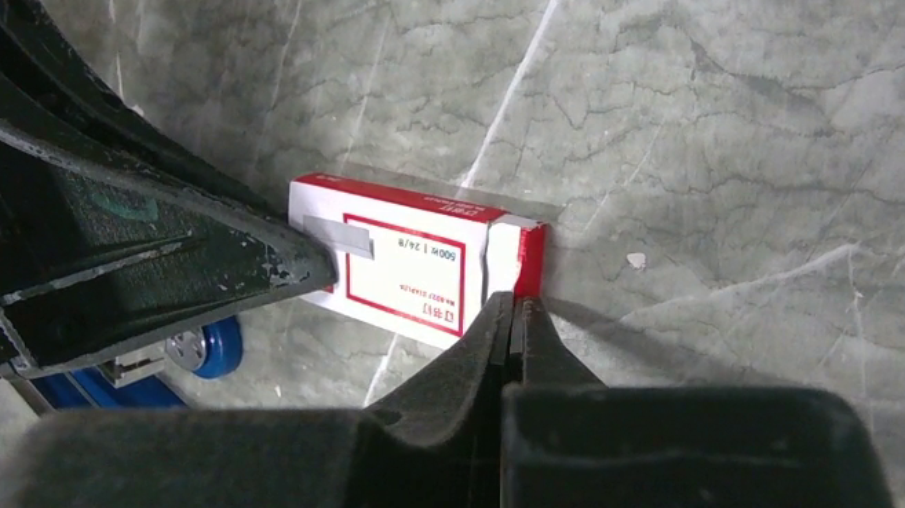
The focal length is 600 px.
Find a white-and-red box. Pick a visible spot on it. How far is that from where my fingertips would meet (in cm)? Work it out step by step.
Where the fingertips would meet: at (519, 309), depth ~ 14.9 cm
White-and-red box: at (431, 251), depth ~ 15.8 cm
Forward = object depth - fingertip depth = 15.8 - 14.9 = 0.9 cm
Right of the fingertips ~ -2.3 cm
Down from the fingertips ~ -1.4 cm
Straight-line distance = sqrt(forward**2 + right**2 + down**2) = sqrt(0.9**2 + (-2.3)**2 + (-1.4)**2) = 2.8 cm
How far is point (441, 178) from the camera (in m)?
0.164
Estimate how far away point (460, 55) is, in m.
0.153
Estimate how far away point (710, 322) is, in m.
0.137
